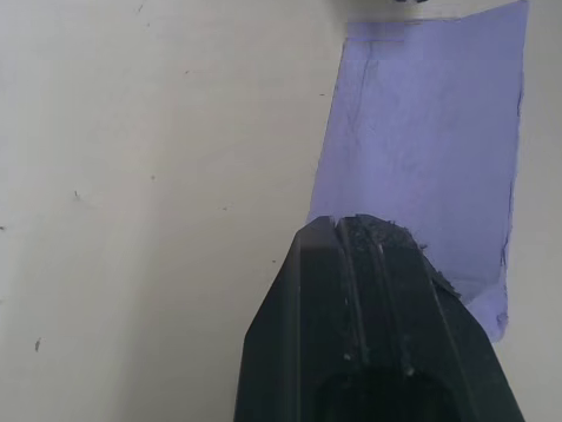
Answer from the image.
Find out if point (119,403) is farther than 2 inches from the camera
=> yes
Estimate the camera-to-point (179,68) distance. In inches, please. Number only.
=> 5.0
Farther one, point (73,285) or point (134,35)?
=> point (134,35)
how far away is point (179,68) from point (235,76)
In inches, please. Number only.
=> 0.6
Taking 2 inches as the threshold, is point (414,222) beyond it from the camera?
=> yes
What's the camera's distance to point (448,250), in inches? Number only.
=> 3.6
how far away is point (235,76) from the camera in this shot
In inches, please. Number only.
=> 4.9
